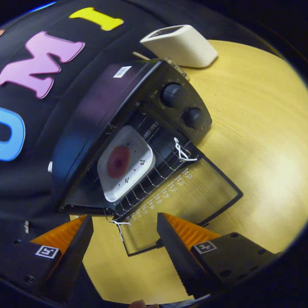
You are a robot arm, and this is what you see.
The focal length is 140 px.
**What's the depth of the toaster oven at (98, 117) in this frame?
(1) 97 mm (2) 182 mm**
(2)

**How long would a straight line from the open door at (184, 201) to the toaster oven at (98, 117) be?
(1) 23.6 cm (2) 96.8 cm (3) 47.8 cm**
(1)

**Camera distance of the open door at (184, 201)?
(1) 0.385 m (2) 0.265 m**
(2)

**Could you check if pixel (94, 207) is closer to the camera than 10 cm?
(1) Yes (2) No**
(2)

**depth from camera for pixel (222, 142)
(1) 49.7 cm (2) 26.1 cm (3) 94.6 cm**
(2)

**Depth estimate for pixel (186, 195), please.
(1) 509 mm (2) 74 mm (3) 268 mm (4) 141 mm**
(3)

